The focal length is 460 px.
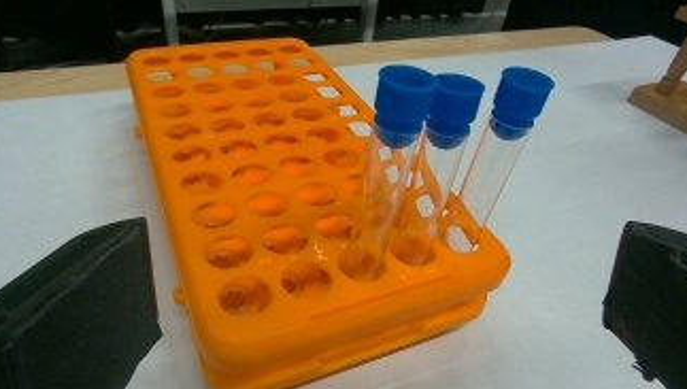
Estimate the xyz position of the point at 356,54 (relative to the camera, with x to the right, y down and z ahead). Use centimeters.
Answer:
(1.4, -15.3, 51.5)

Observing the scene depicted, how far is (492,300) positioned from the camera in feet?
0.754

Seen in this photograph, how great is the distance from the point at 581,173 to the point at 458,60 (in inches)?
7.69

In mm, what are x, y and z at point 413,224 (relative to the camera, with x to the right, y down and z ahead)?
(26, 11, 175)

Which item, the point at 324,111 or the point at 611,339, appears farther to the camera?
the point at 324,111

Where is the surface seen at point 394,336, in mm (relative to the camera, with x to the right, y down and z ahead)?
(20, 57, 183)

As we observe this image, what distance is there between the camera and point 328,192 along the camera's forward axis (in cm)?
20.9

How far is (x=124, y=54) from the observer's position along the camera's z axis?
5.900ft

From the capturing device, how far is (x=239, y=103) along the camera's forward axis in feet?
0.863

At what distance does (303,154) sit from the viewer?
22.9 cm

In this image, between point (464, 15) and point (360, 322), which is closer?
point (360, 322)

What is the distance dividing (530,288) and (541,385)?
5.7 cm

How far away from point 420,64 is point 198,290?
0.362 meters

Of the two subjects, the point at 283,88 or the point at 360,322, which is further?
the point at 283,88

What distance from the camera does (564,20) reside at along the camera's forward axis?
1.339 meters

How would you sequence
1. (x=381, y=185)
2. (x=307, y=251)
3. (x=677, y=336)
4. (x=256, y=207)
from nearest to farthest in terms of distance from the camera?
(x=677, y=336) < (x=381, y=185) < (x=307, y=251) < (x=256, y=207)

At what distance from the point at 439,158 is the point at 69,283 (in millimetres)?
118

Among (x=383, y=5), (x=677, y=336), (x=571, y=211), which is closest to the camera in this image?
(x=677, y=336)

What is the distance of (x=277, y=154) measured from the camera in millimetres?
227

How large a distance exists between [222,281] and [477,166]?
0.100 metres

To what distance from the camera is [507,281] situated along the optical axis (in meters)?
0.241

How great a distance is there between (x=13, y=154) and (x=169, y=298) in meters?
0.161

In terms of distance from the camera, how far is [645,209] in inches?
12.06
